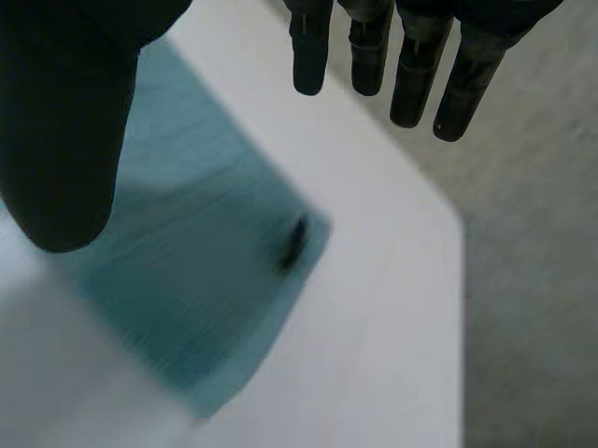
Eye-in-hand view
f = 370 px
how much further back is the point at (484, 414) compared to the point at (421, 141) 8.7 in
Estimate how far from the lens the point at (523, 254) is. 25.1 in
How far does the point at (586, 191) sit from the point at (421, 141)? 10.1 in
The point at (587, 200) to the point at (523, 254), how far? 5.1 in
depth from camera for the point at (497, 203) 24.3 in
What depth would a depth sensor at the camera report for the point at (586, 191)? 22.0 in
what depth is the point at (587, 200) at 22.2 in
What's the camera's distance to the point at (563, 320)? 26.2 in
